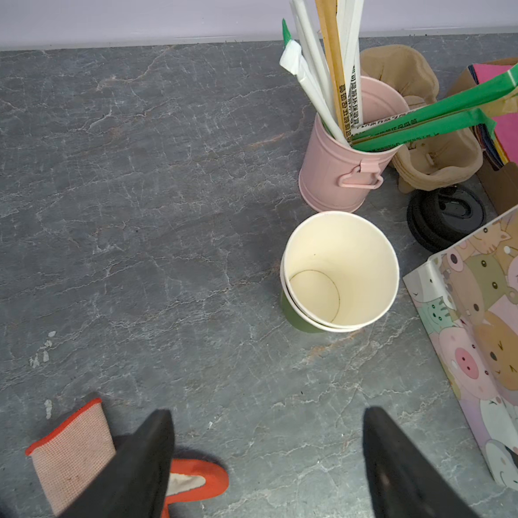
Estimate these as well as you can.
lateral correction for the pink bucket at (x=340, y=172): right
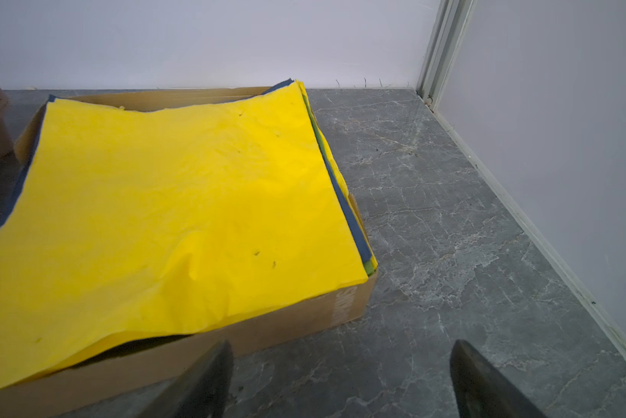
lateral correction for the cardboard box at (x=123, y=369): left
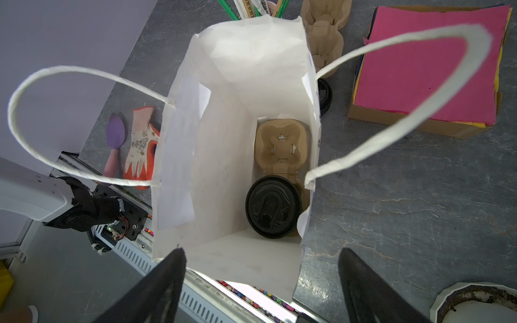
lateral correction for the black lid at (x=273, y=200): right
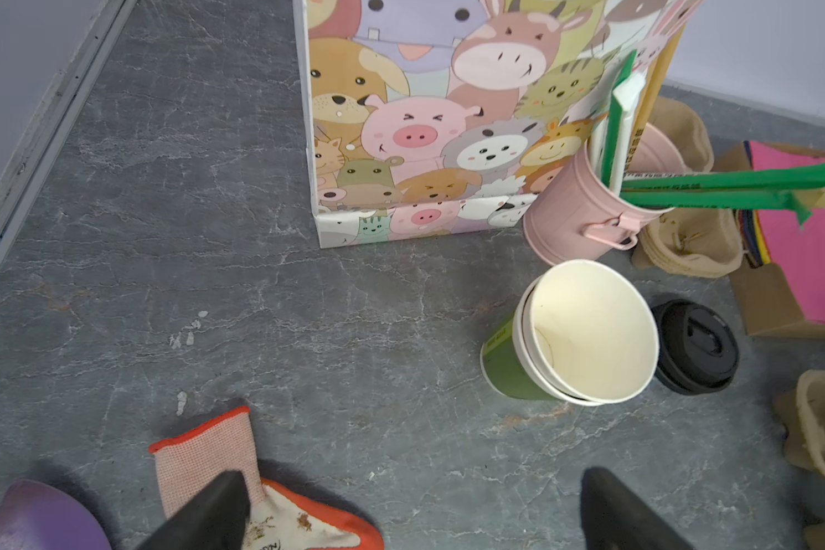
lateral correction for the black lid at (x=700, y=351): right
